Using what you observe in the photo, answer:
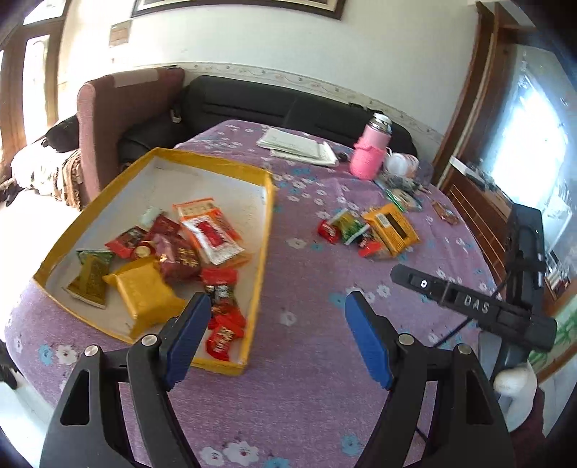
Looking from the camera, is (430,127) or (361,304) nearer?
(361,304)

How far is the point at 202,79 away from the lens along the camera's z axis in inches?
52.76

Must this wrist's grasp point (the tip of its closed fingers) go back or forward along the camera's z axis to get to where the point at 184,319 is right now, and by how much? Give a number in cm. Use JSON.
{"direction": "back", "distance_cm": 4.6}

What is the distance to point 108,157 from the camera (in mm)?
1019

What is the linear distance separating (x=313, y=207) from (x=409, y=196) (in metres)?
0.337

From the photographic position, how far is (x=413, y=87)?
129.6 centimetres

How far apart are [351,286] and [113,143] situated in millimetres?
1476

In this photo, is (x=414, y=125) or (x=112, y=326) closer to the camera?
(x=112, y=326)

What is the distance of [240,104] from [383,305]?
1588mm

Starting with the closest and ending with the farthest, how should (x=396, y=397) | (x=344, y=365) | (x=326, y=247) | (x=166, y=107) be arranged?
(x=396, y=397), (x=344, y=365), (x=326, y=247), (x=166, y=107)

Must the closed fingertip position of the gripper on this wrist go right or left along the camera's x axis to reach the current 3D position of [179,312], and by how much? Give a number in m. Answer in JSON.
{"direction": "left", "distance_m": 0.093}

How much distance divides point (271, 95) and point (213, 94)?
1.411ft

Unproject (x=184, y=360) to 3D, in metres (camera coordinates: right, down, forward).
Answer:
(-0.037, 0.050, 0.073)

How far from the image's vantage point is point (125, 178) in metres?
0.278

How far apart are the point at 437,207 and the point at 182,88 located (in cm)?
198.2

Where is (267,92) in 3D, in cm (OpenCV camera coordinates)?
(-7.8, -103.8, 136.5)

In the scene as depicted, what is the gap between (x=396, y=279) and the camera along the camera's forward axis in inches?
6.90

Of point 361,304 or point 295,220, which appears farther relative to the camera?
point 295,220

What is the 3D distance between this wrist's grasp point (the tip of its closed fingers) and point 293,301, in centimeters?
12.6

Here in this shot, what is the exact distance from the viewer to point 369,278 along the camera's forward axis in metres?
0.302

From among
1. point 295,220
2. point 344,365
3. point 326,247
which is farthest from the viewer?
point 295,220

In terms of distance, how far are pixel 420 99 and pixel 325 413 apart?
215.4cm

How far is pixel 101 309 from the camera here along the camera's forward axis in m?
0.164

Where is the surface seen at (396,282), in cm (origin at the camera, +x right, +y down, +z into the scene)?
(10.5, 4.1, 17.5)

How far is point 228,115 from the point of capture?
4.643 feet

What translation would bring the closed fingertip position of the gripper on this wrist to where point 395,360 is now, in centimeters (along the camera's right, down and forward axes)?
(4.1, 0.9, -6.9)

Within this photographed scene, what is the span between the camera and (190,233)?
0.246m
